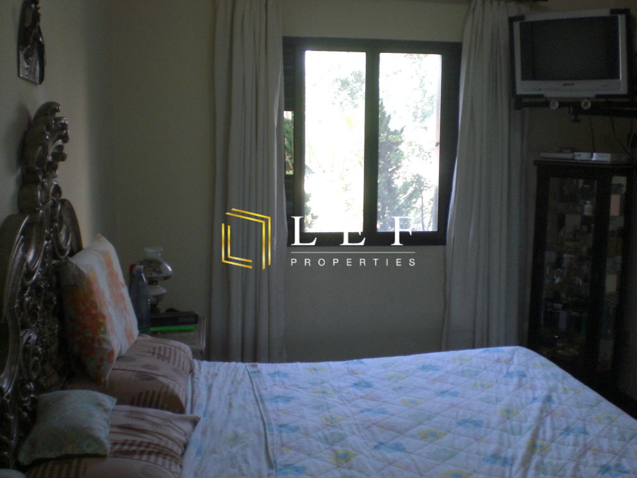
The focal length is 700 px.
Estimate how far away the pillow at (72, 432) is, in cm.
179.6
